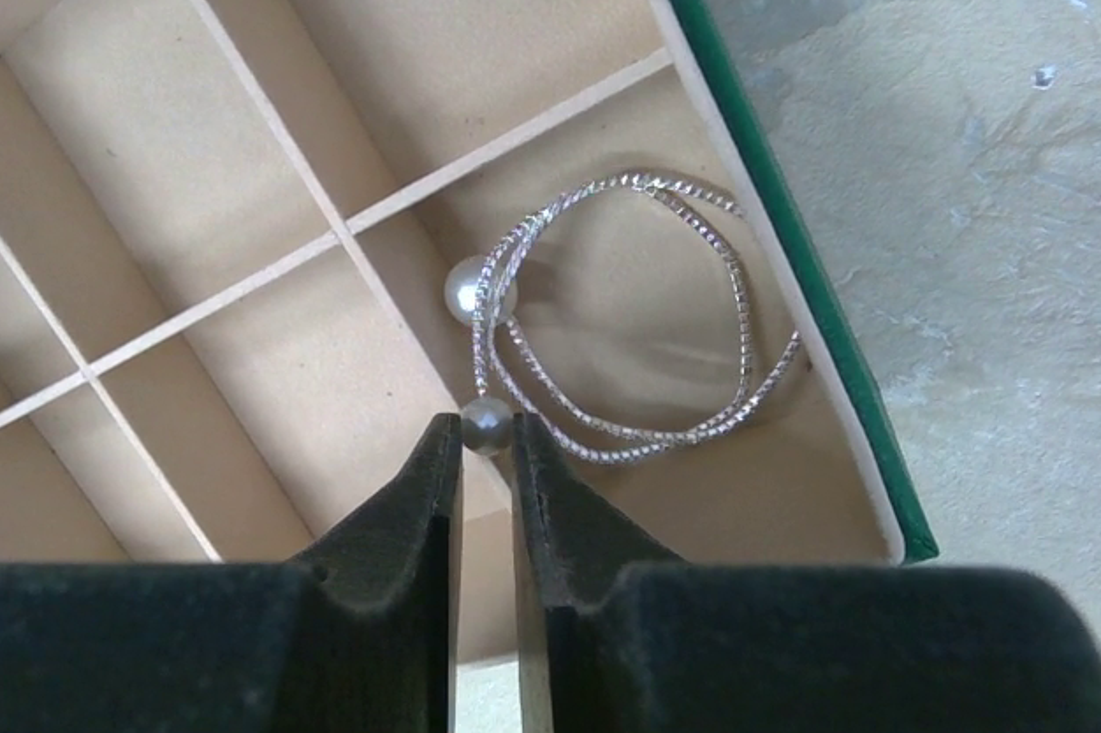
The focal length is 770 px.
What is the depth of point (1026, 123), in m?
0.14
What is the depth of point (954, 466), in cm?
16.7
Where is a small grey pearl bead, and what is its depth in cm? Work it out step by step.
Location: (489, 426)
Edges: (487, 396), (487, 456)
Size in pixels = 456 − 396 = 60 px
Real size ≈ 1.1 cm
Depth = focal length × real size ÷ size in pixels = 770 × 1.1 ÷ 60 = 14.1 cm
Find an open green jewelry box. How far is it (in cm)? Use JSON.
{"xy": [794, 266], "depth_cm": 10.2}
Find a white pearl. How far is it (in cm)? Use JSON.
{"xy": [479, 292], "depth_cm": 16.1}
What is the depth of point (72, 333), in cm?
17.8
